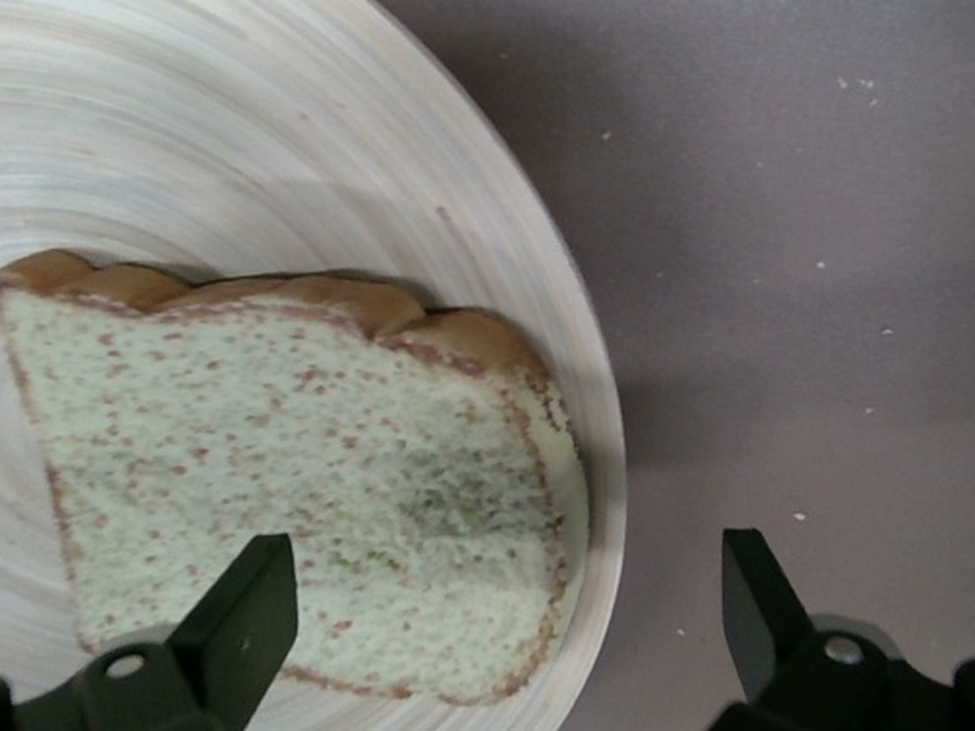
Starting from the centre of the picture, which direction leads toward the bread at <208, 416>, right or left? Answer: Left.
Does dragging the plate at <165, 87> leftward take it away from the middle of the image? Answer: Yes.
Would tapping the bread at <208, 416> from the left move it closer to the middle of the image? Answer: Yes.
